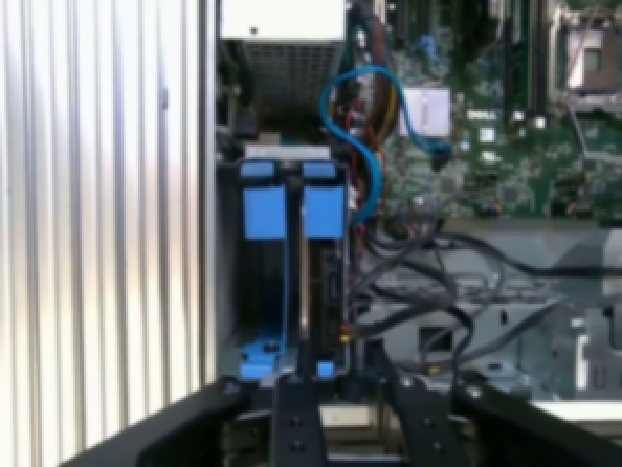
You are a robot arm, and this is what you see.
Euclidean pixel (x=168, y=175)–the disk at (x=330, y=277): 215 mm
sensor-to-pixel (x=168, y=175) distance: 350 mm
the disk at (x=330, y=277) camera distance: 207 mm
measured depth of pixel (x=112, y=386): 347 mm
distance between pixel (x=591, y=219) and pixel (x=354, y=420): 302 mm
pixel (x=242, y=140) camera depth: 218 mm
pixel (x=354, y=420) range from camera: 191 mm
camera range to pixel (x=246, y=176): 196 mm
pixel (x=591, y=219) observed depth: 347 mm
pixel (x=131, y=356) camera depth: 348 mm
